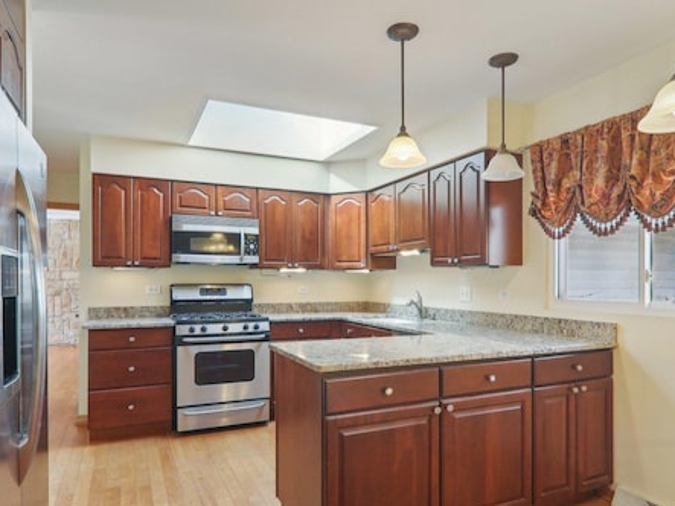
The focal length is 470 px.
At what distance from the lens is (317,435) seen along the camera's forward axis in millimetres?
1921

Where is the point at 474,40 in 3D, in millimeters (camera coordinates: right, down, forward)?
(688, -1061, 2432)

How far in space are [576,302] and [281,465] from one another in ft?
6.61

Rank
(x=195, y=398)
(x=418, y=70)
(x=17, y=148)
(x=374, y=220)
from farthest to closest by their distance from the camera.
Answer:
(x=374, y=220)
(x=195, y=398)
(x=418, y=70)
(x=17, y=148)

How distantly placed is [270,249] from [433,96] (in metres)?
2.14

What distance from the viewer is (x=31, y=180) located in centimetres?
157

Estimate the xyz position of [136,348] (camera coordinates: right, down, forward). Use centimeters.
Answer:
(-160, 76, 373)

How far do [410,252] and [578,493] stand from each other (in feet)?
6.85

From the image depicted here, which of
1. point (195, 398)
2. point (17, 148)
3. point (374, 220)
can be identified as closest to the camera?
point (17, 148)

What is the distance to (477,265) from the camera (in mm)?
3349

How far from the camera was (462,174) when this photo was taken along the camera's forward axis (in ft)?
11.1

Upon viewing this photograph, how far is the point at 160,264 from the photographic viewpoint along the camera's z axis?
4.15 meters

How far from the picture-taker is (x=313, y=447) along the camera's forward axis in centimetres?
196

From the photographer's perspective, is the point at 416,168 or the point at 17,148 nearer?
the point at 17,148

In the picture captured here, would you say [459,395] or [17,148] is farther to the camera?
[459,395]

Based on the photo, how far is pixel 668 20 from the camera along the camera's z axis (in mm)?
2252

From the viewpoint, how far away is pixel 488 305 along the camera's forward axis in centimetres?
352

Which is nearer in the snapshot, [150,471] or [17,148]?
[17,148]

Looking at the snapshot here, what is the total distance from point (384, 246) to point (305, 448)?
2.53 m

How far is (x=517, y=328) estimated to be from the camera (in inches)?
128

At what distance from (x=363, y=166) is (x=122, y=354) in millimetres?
2792

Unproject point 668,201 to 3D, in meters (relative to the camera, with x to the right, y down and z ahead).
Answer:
(1.65, -0.25, 2.37)

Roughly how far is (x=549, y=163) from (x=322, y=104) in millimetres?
1541
